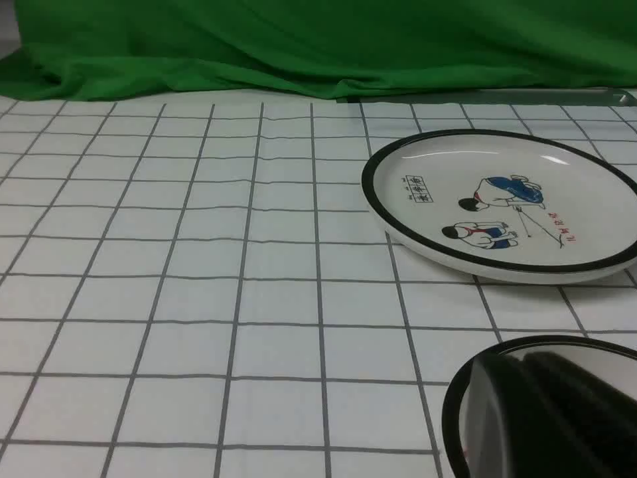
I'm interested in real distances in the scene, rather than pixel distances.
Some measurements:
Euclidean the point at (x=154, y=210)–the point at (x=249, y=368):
6.6 inches
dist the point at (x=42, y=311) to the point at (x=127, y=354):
2.5 inches
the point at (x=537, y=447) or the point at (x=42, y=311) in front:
The point at (x=537, y=447)
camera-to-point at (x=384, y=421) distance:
10.9 inches
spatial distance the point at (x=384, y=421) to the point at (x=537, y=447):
7.8 inches
